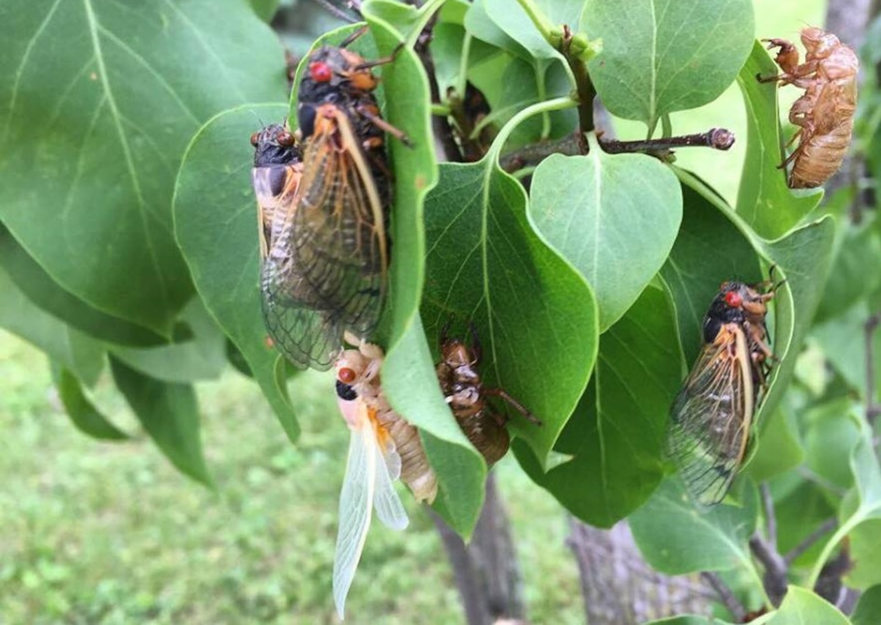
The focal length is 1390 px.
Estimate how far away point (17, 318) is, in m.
0.26
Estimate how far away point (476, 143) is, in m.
0.21
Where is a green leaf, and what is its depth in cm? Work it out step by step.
Pixel: (230, 242)
Edges: (211, 120), (291, 437)
Size in the image = √((291 − 211)² + (437 − 120)²) = 327 px
Physical size ≈ 4.5 cm
Depth = focal length × physical size ÷ size in the image = 1390 × 4.5 ÷ 327 = 19.1 cm
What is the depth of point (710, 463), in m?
0.20
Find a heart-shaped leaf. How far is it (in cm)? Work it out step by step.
Pixel: (619, 419)
Edges: (581, 517), (664, 293)
Size in the image = √((664 − 581)² + (517 − 293)²) = 239 px
Physical size ≈ 3.4 cm
Depth = focal length × physical size ÷ size in the image = 1390 × 3.4 ÷ 239 = 19.8 cm
